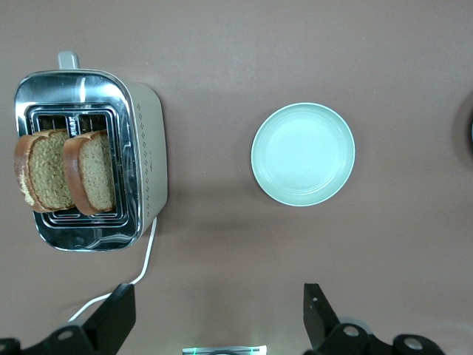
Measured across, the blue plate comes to 198 millimeters.
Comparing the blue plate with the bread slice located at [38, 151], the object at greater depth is the blue plate.
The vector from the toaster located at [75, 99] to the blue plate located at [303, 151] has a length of 392 millimeters.
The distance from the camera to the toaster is 361 millimeters.
